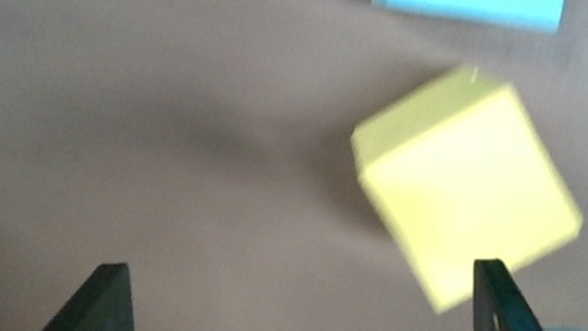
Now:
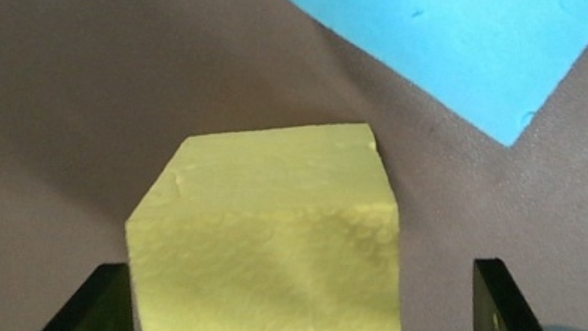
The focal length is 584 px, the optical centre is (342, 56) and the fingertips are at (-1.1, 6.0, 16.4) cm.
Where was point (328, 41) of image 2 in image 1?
[411, 26]
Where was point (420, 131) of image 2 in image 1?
[501, 54]
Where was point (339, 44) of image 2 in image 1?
[420, 23]
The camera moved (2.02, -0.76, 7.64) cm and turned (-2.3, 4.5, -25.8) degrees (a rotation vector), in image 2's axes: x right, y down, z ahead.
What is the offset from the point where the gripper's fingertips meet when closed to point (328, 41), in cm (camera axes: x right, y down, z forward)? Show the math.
Match in image 1: (411, 26)
Lens distortion: small
With the camera's turn undone = (411, 26) rotated by (2.3, -4.5, 25.8) degrees = (378, 26)
Disparity in x = 378 - 328 = 50 px
Pixels from centre = 378 - 342 = 36 px
Depth = (focal length × move right - pixels from centre × move ahead) / disparity = (584 × 2.02 - 36 × 7.64) / 50 = (1179.68 - 275.04) / 50 = 904.64 / 50 = 18.1 cm
Right of the camera = (x - centre x) × depth / focal length = (328 - 342) × 18.1 / 584 = -0.4 cm
Down from the camera = (y - centre y) × depth / focal length = (41 - 56) × 18.1 / 584 = -0.5 cm
From the fingertips = (right, down, depth) - fingertips = (-0.4, -0.5, 18.1) - (-1.1, 6.0, 16.4) = (0.7, -6.5, 1.7) cm
Is that point where the fingertips would close? no
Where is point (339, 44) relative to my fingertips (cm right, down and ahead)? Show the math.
Match in image 1: (420, 23)
Lens distortion: small
With the camera's turn undone = (420, 23) rotated by (2.3, -4.5, 25.8) degrees = (387, 27)
Disparity in x = 387 - 339 = 48 px
Pixels from centre = 387 - 342 = 45 px
Depth = (focal length × move right - pixels from centre × move ahead) / disparity = (584 × 2.02 - 45 × 7.64) / 48 = (1179.68 - 343.8) / 48 = 835.88 / 48 = 17.4 cm
Right of the camera = (x - centre x) × depth / focal length = (339 - 342) × 17.4 / 584 = -0.1 cm
Down from the camera = (y - centre y) × depth / focal length = (44 - 56) × 17.4 / 584 = -0.4 cm
From the fingertips = (right, down, depth) - fingertips = (-0.1, -0.4, 17.4) - (-1.1, 6.0, 16.4) = (1.0, -6.4, 1.0) cm
Is that point where the fingertips would close? no
